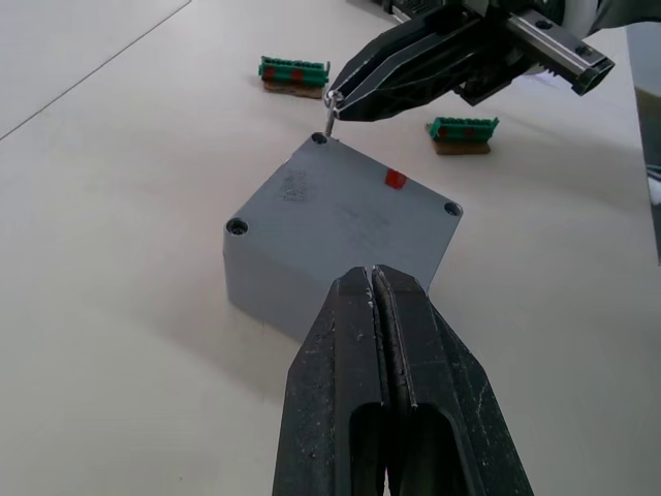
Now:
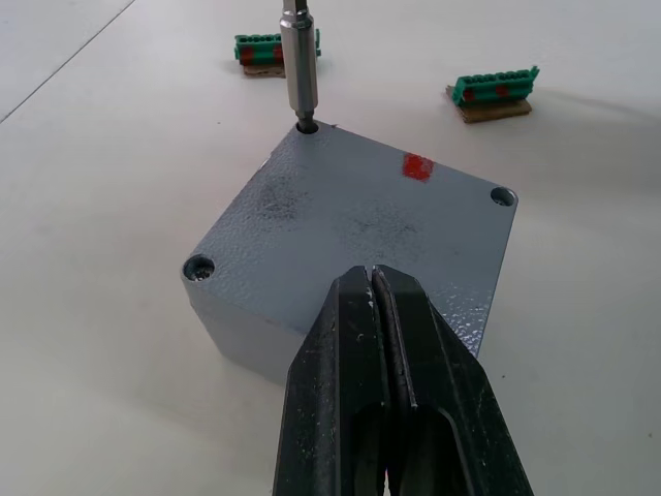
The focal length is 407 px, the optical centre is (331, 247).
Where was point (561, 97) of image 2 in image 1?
[515, 145]
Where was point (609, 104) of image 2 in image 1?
[551, 156]
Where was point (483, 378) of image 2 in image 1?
on the gripper
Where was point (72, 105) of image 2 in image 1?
[120, 91]
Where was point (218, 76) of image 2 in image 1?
[243, 86]
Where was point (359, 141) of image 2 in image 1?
[356, 150]
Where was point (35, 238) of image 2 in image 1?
[85, 191]
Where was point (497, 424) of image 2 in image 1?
on the gripper
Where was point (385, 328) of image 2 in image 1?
on the gripper
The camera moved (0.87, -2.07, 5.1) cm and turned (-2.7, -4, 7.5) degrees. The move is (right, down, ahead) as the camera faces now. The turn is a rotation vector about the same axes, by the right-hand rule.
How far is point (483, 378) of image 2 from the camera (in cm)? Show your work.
Same point in image 1: it moves with the camera, so can't triangulate
Estimated depth ≈ 6.3 cm
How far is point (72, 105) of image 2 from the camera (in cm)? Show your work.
Same point in image 1: (120, 91)
Lens distortion: small
With the camera's turn undone = (120, 91) rotated by (2.7, 4, -7.5) degrees = (132, 101)
Shift in x = 132 − 72 = 60 px
Pixels from centre = 132 − 331 = -199 px
Depth = (focal length × move right − pixels from centre × move ahead) ÷ shift = (407 × 0.87 − (-199) × 5.1) ÷ 60 = (354.09 − (-1014.9)) ÷ 60 = 1368.99 ÷ 60 = 22.8 cm
